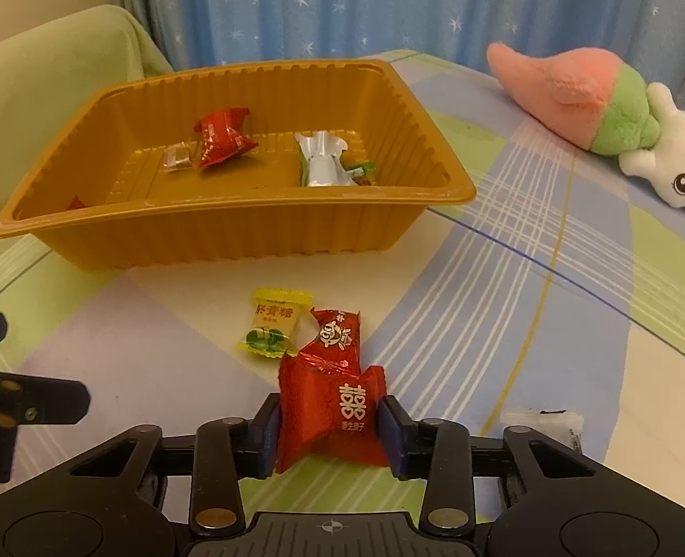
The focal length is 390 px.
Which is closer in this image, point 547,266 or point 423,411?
point 423,411

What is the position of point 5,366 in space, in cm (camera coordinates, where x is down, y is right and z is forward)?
(4.8, -20.4, 17.0)

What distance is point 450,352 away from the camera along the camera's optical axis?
0.202 metres

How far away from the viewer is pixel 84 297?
210 mm

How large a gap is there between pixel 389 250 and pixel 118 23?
3.761 ft

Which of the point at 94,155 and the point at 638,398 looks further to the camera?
the point at 94,155

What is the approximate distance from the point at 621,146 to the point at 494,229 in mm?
239

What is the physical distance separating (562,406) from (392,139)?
0.209 meters

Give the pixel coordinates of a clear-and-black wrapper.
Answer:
[547,420]

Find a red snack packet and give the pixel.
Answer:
(333, 414)

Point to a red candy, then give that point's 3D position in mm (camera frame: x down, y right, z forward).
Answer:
(335, 334), at (26, -3, 185)

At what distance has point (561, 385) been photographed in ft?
0.622

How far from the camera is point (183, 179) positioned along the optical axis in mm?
292

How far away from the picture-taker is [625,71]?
317mm

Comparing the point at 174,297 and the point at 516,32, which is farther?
the point at 516,32

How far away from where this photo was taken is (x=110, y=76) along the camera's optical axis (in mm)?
880

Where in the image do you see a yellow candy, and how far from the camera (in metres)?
(275, 323), 0.194 metres

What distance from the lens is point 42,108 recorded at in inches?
29.53

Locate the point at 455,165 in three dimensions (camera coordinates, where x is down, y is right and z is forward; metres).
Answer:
(-0.064, 0.063, 0.210)

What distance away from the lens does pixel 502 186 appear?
0.314 metres

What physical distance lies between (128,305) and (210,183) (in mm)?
122

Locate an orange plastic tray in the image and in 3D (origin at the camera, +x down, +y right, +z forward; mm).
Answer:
(227,232), at (-26, -63, 210)
